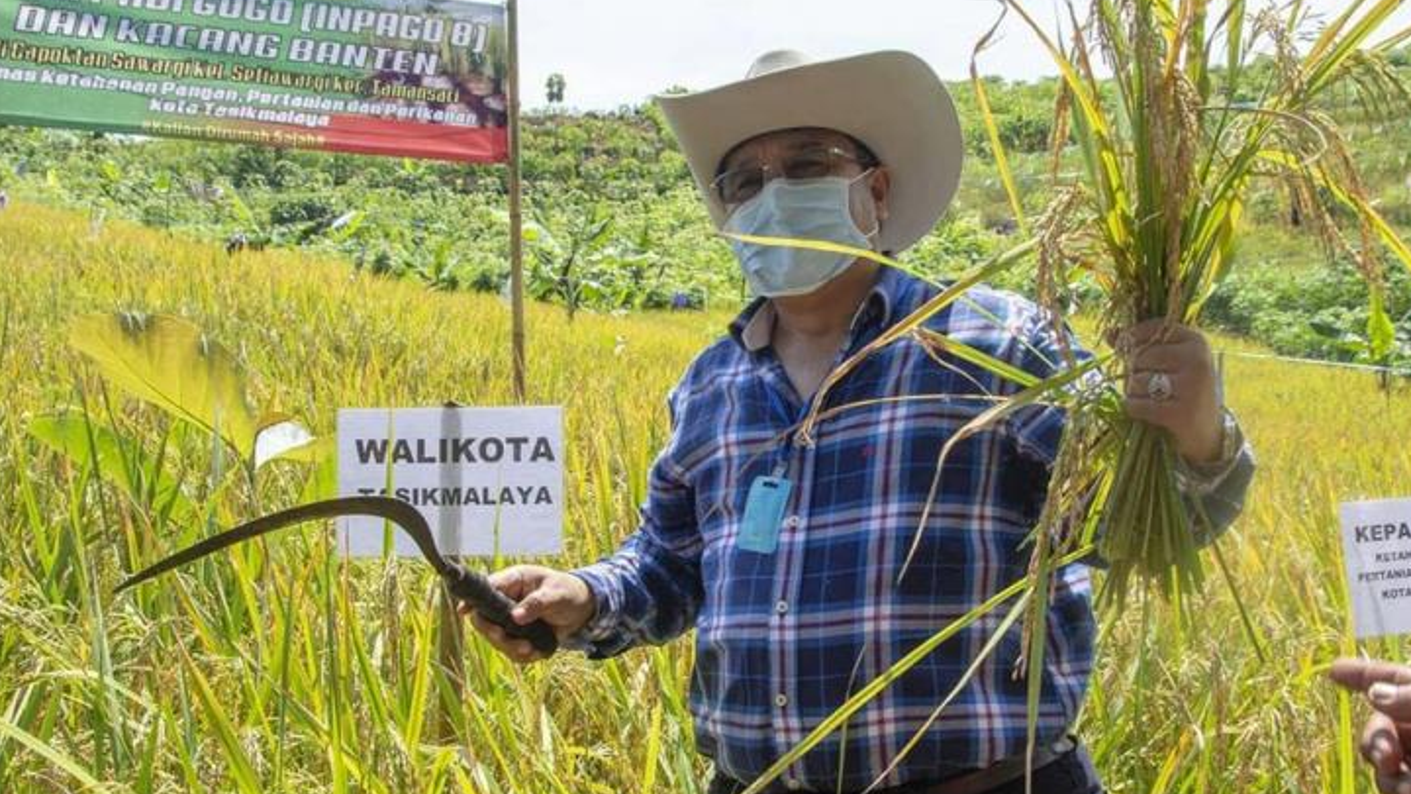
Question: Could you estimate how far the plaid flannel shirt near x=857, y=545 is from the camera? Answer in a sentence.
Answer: It's 181 cm away.

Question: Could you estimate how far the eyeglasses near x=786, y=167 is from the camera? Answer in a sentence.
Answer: It's 198 cm away.

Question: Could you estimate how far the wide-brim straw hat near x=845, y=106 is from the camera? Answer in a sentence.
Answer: It's 200 cm away.

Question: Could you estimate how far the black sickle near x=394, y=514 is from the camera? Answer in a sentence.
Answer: It's 156 cm away.

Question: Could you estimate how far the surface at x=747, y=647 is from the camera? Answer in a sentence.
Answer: It's 183 cm away.

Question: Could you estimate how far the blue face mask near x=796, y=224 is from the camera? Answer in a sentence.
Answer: It's 191 cm away.

